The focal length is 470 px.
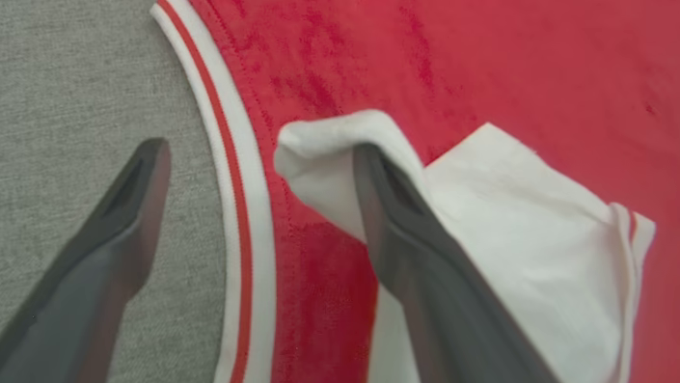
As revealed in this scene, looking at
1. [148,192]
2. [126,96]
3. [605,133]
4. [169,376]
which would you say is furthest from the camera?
[605,133]

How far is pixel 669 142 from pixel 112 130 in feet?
0.72

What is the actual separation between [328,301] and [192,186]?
5.6 cm

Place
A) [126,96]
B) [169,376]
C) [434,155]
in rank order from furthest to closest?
[434,155]
[126,96]
[169,376]

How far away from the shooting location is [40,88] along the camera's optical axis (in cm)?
14.5

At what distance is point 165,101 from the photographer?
157 millimetres

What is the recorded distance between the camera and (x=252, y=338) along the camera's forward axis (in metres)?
0.14

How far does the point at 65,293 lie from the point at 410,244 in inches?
2.15

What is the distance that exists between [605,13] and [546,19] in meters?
0.03

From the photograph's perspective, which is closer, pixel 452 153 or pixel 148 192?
pixel 148 192

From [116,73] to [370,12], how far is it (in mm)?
106

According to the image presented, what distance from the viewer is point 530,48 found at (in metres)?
0.21

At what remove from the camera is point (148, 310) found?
0.14m

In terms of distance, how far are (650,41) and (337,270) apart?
7.47 inches

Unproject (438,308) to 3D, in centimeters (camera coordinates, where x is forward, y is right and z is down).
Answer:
(7.5, 1.4, 1.6)

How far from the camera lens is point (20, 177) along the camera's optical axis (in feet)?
0.44

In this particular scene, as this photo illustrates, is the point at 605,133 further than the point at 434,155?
Yes

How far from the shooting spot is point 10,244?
0.418ft

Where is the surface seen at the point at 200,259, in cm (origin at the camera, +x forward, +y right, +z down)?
(14.5, -4.3, 2.1)

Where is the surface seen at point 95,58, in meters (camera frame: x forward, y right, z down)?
(0.155, -0.088, -0.048)

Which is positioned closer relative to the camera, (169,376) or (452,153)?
(169,376)

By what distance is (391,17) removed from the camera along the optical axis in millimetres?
196

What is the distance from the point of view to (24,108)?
141 millimetres
